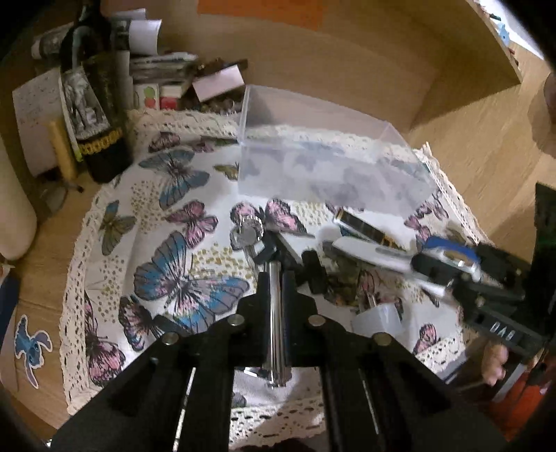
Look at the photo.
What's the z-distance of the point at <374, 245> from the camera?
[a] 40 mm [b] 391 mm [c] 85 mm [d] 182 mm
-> d
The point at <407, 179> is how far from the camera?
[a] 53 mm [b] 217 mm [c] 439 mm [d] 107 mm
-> b
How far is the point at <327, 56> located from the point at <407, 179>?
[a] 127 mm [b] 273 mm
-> b
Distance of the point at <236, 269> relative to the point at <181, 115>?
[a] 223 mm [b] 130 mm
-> a
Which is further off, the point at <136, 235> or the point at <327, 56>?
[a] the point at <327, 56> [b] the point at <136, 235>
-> a
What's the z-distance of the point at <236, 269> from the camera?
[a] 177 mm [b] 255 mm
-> a
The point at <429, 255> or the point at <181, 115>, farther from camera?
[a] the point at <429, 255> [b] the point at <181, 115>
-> b
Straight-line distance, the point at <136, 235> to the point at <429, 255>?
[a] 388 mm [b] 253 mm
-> b
